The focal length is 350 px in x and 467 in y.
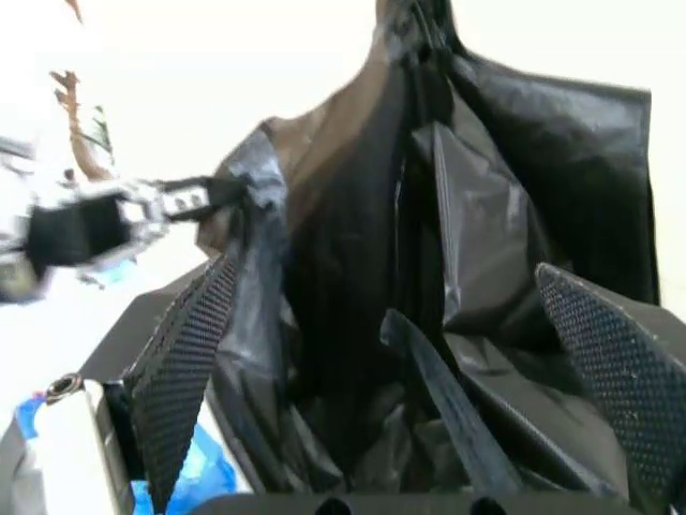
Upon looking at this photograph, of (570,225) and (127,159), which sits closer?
(570,225)

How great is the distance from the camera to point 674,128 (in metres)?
0.238

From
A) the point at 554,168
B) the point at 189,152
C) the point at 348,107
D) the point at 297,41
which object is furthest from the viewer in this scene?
the point at 189,152

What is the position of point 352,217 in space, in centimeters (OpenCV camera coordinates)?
(1.2, -2.8, 29.9)

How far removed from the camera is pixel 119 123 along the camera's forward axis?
572mm

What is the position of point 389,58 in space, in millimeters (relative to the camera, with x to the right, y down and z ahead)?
(43, -128, 293)

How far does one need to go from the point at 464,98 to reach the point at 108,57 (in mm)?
554

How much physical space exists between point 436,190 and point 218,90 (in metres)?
0.319

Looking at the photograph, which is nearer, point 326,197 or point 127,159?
point 326,197

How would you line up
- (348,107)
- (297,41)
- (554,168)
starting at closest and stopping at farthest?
(554,168) < (348,107) < (297,41)

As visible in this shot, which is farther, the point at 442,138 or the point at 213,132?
the point at 213,132

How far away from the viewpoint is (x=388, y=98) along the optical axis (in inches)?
11.50

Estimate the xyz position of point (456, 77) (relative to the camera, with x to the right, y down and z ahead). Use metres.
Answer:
(0.092, -0.107, 0.270)

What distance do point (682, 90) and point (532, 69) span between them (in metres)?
0.093

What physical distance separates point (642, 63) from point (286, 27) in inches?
12.41

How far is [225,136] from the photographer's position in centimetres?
46.1

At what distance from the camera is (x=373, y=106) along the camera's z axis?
29.3 centimetres

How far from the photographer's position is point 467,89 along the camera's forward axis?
0.864 ft

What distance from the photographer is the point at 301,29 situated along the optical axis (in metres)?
0.370

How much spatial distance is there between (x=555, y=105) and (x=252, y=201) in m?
0.221

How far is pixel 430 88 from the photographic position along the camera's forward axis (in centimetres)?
28.2

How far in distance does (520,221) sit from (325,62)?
23.0 centimetres

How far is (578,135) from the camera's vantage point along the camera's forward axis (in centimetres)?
21.6
